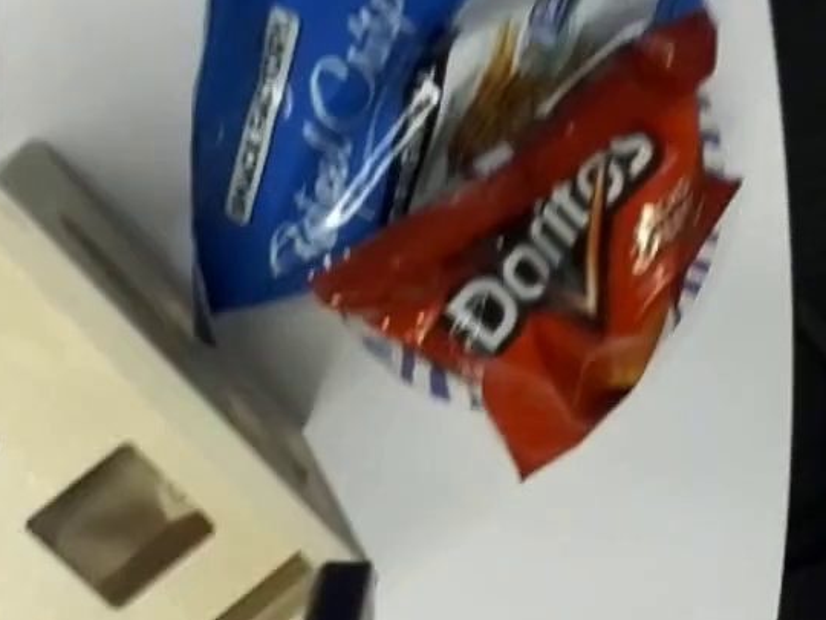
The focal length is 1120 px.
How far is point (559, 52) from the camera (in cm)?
33.7
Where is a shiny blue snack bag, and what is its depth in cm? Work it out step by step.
Position in the image: (305, 121)
Edge pixels: (192, 103), (406, 130)
Apparent span = sqrt((406 - 192)^2 + (130 - 103)^2) = 216 px
Physical span ≈ 6.1 cm
Distance = focal length * physical span / apparent span = 1120 * 6.1 / 216 = 31.6 cm
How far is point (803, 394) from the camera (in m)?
1.36
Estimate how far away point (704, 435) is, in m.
0.48
